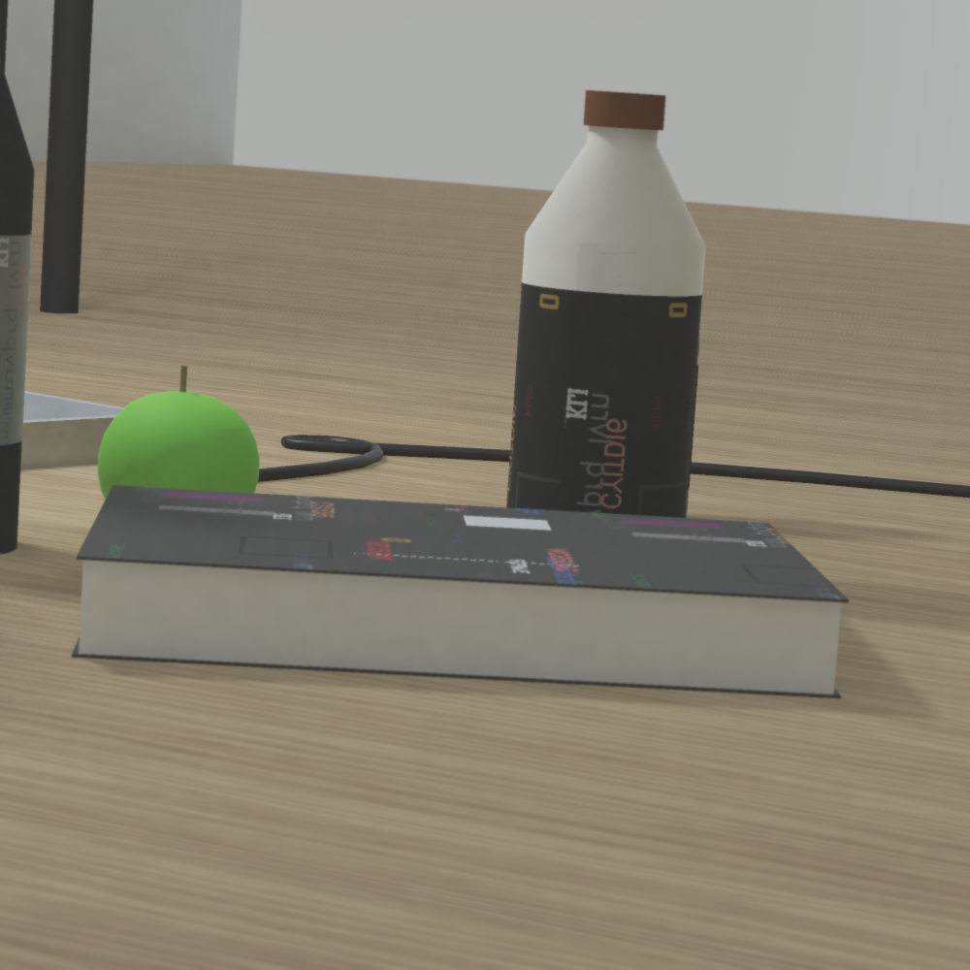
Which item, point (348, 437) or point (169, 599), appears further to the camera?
point (348, 437)

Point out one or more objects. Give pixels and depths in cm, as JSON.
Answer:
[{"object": "book", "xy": [455, 593], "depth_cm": 88.2}]

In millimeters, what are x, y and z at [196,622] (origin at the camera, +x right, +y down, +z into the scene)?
(-87, 41, 879)

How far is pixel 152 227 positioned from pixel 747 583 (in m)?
2.593

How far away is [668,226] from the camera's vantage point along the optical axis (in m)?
1.067

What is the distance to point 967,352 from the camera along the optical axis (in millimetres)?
2332

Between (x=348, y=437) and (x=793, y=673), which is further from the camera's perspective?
(x=348, y=437)

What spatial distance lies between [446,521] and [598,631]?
124 millimetres

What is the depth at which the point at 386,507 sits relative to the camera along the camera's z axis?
1019 mm

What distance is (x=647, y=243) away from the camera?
3.478 feet

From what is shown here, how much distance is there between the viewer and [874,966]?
2.002 feet

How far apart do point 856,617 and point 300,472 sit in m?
0.349

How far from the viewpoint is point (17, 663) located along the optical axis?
862 millimetres

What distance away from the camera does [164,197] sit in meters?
4.328

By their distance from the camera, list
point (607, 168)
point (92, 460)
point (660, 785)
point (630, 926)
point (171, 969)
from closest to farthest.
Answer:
1. point (171, 969)
2. point (630, 926)
3. point (660, 785)
4. point (607, 168)
5. point (92, 460)

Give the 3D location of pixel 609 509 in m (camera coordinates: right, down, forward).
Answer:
(0.046, 0.009, 1.071)

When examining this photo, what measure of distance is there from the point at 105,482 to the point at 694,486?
1.216ft

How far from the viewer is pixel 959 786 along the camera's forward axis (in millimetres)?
784
